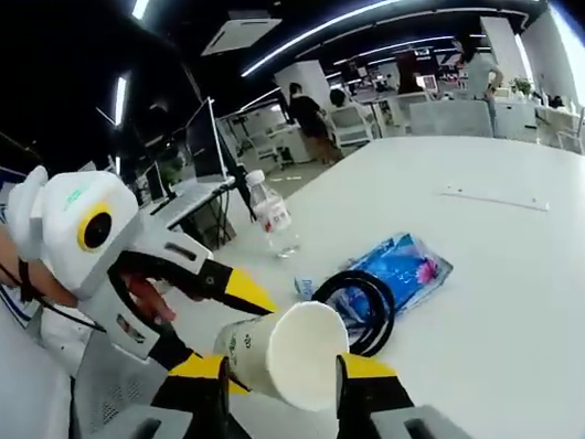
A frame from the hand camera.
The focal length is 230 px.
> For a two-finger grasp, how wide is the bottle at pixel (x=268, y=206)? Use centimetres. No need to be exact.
6
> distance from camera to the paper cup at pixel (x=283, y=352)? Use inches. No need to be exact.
4
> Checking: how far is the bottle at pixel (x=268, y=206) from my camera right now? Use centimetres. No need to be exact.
41
